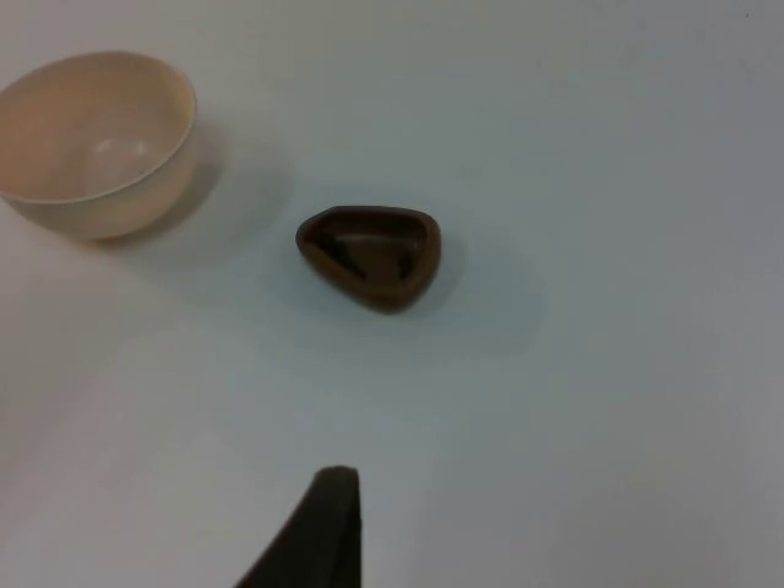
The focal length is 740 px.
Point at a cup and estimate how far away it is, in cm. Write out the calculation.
Pixel: (371, 254)
Endpoints: (299, 252), (438, 263)
Apparent size = √((438 - 299)² + (263 - 252)²) = 139 px
Actual size ≈ 8.9 cm
Depth = focal length · actual size / apparent size = 740 · 8.9 / 139 = 47.4 cm
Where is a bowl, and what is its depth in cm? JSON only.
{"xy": [92, 141], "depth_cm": 54.9}
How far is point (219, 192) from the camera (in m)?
0.535
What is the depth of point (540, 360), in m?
0.441
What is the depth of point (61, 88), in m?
0.526
